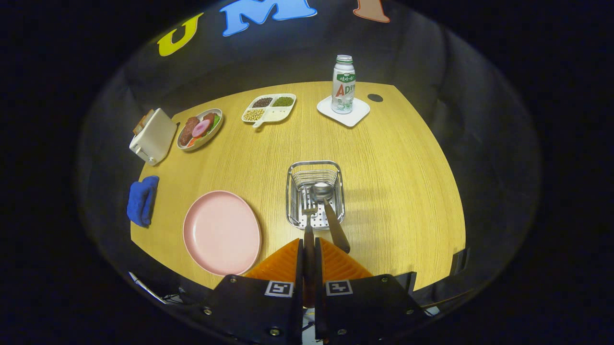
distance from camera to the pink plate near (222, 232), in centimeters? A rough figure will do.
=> 28 centimeters.
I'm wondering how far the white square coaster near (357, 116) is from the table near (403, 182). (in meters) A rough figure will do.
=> 0.24 meters.
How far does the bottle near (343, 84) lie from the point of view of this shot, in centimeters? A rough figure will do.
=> 31 centimeters.
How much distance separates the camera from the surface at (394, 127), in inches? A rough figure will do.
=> 15 inches.
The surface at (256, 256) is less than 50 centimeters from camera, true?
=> Yes.
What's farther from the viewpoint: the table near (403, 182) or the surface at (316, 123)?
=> The surface at (316, 123).
